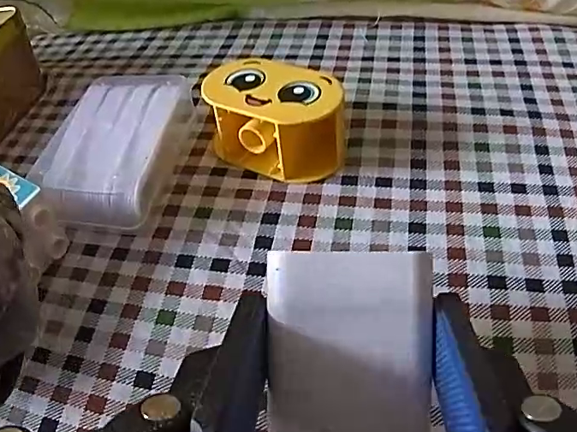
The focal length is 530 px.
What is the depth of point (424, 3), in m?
0.30
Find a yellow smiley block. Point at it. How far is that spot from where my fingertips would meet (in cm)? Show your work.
Where the fingertips would meet: pixel (350, 315), depth ≈ 12.9 cm
Yellow smiley block: pixel (280, 117), depth ≈ 19.3 cm
Ahead = object depth - fingertip depth = 19.3 - 12.9 = 6.4 cm
Right of the fingertips ≈ -2.5 cm
Down from the fingertips ≈ -5.6 cm
Straight-line distance = √(ahead² + right² + down²) = √(6.4² + (-2.5)² + (-5.6)²) = 8.9 cm
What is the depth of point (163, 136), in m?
0.20
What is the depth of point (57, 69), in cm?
28.7
